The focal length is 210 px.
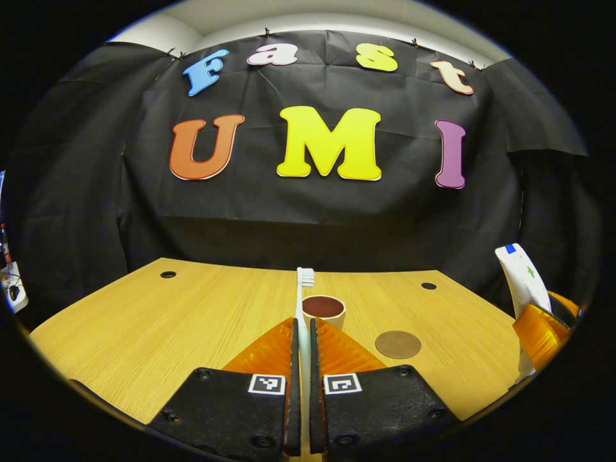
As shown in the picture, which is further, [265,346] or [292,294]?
[292,294]

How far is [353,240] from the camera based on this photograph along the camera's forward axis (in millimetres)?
648

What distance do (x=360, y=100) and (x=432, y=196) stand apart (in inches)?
18.27

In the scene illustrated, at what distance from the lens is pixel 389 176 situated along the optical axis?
2.004ft

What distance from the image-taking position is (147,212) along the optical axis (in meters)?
0.607

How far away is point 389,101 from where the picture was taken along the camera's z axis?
1.874 ft

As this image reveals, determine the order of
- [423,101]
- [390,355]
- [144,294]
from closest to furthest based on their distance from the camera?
1. [390,355]
2. [144,294]
3. [423,101]

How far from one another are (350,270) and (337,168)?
1.257 ft

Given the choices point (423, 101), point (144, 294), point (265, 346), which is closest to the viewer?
point (265, 346)

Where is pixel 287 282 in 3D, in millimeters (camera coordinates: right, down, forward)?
(-58, 165, 558)

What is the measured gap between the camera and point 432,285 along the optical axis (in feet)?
1.773

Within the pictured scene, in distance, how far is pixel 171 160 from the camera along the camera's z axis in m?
0.604

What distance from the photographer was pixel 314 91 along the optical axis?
0.586 metres

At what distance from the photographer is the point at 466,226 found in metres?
0.613

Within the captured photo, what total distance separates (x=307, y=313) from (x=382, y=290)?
30.7 cm

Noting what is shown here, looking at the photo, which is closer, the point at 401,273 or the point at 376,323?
the point at 376,323

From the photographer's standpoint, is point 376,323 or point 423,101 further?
point 423,101

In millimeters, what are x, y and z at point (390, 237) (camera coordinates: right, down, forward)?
(275, 22, 646)

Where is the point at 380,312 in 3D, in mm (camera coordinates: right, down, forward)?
(163, 208, 408)

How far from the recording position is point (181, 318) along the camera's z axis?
32.2 cm

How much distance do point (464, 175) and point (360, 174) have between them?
41.2 centimetres

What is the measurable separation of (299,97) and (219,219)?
571mm

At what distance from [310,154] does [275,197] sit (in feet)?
0.634
